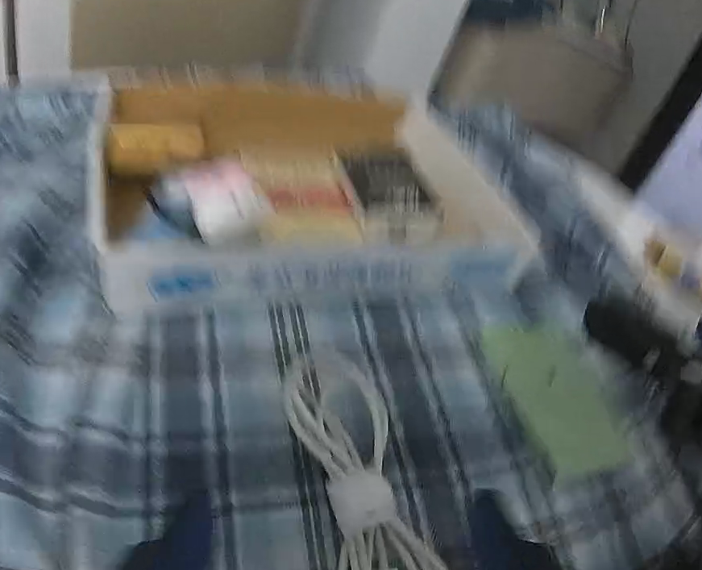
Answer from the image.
Estimate the true distance between the spot at pixel (x=409, y=111) and the spot at pixel (x=525, y=416). Answer in a sentence. -> I'd say 26.8 cm.
What's the distance to the spot at pixel (x=228, y=539) from the camera position? Tell me briefly. -> About 15.3 cm from the camera.
How far is the spot at pixel (x=478, y=394) from the spot at pixel (x=228, y=539)? Tell me briefly. -> Around 14.0 cm.
Any idea how far the spot at pixel (x=109, y=235) is from the spot at pixel (x=369, y=22)? Tell me briefly. -> Roughly 130.1 cm.
What's the z-distance of the spot at pixel (x=478, y=394) from the camera? Tell me briefly. -> Approximately 23.6 cm.
Give me the depth of the spot at pixel (x=608, y=245). Tell me briefly. -> 32.9 cm.
Find the distance between the spot at pixel (x=369, y=22) and the camera. Tell me briefly. -> 127.6 cm, roughly.
which is nearer, the spot at pixel (x=525, y=416) or the spot at pixel (x=409, y=111)
Tell me briefly. -> Looks like the spot at pixel (x=525, y=416).
